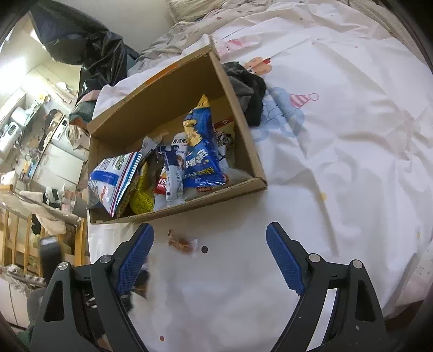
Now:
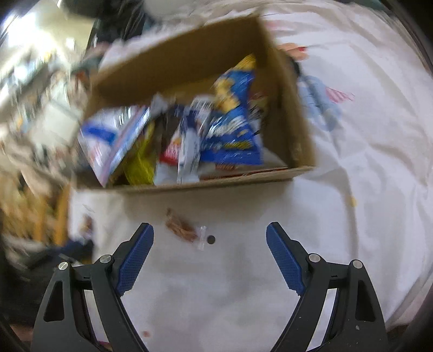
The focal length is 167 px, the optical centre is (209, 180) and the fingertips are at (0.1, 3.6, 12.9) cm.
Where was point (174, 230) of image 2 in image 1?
[174, 245]
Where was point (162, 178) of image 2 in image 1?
[160, 205]
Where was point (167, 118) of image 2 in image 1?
[157, 155]
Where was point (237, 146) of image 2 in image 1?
[205, 172]
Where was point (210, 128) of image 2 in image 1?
[186, 160]
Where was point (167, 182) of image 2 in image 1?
[163, 208]
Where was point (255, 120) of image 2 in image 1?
[222, 146]
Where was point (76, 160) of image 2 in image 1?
[89, 199]
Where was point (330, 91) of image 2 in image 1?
[294, 98]
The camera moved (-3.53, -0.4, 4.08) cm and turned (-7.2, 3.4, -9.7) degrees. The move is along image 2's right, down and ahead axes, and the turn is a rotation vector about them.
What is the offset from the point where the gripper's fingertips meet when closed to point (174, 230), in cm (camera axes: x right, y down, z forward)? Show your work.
Match in image 1: (174, 245)
Lens distortion: too large to triangulate
Depth ≈ 19.3 cm
Right of the camera ≈ -4.2 cm
Down from the camera ≈ 6.0 cm
From the fingertips = (right, down, depth) − fingertips = (-4.2, 6.0, 19.3) − (0.1, 3.6, 12.9) = (-4.3, 2.4, 6.4) cm
Between the fingers? no
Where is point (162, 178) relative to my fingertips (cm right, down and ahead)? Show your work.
Match in image 1: (160, 205)
Lens distortion: too large to triangulate
Depth ≈ 20.3 cm
Right of the camera ≈ -5.9 cm
Down from the camera ≈ -0.2 cm
From the fingertips = (right, down, depth) − fingertips = (-5.9, -0.2, 20.3) − (0.1, 3.6, 12.9) = (-6.0, -3.8, 7.4) cm
Between the fingers? no
